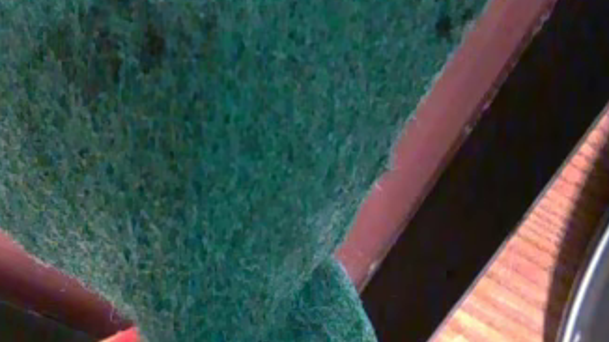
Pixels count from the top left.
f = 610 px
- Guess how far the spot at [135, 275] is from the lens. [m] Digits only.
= 0.073
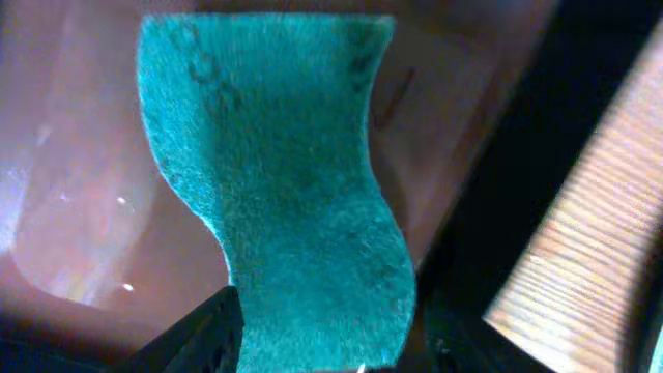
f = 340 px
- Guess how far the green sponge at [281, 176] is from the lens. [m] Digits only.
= 0.099
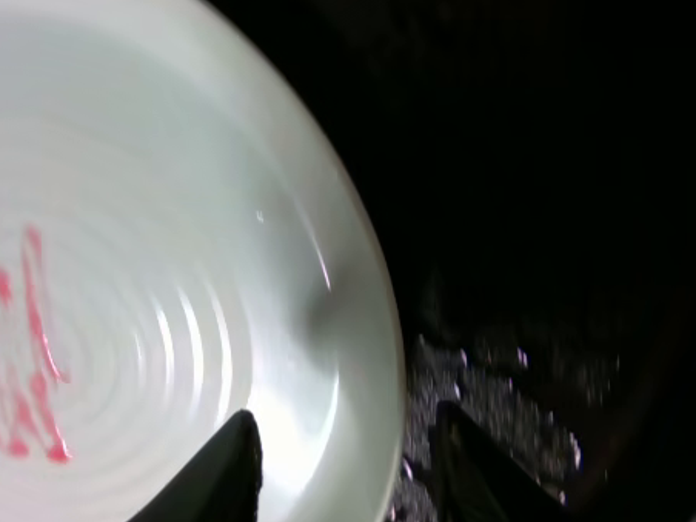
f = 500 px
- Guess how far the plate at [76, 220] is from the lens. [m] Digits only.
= 0.119
